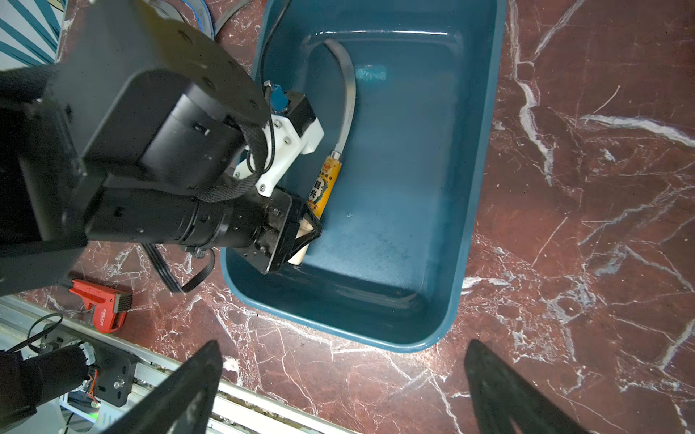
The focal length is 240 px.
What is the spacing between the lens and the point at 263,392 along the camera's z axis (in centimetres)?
32.9

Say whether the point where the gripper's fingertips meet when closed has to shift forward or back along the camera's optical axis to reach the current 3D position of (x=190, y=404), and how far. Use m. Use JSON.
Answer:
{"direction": "back", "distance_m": 0.018}

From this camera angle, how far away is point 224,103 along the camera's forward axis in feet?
0.37

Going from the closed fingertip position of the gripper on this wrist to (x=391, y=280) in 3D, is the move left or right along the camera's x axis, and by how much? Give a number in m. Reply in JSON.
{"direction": "right", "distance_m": 0.060}

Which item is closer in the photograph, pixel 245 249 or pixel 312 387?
pixel 245 249

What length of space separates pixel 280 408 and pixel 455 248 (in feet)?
0.97

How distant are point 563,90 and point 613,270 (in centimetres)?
18.5

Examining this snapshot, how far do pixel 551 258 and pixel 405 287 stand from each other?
0.16 m

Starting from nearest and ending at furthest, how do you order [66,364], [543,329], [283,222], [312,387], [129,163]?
[129,163], [283,222], [543,329], [312,387], [66,364]

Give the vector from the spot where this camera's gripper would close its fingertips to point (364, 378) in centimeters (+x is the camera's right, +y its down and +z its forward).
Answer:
(2.8, 13.8, 20.4)

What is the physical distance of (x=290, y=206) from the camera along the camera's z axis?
0.21m

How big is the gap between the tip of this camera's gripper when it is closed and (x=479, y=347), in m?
0.05

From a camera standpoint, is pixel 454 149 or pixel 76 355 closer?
pixel 454 149

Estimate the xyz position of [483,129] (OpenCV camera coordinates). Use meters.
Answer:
(0.125, -0.069, 0.214)

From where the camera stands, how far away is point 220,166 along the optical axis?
131 millimetres

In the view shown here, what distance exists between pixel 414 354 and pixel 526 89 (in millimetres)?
313

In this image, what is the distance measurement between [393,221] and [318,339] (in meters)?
0.17

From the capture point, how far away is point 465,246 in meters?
0.21

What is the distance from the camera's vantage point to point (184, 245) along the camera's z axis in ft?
0.58

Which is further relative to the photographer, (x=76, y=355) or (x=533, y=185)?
(x=76, y=355)

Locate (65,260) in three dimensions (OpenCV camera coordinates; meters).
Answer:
(-0.128, 0.020, 0.113)

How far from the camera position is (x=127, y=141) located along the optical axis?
0.338ft

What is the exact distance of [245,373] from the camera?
1.104 feet

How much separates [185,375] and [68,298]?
557 millimetres

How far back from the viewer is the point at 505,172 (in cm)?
27.8

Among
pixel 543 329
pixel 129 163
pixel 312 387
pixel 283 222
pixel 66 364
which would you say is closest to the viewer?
pixel 129 163

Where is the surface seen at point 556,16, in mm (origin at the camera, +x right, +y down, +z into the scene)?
(243, -208, 275)
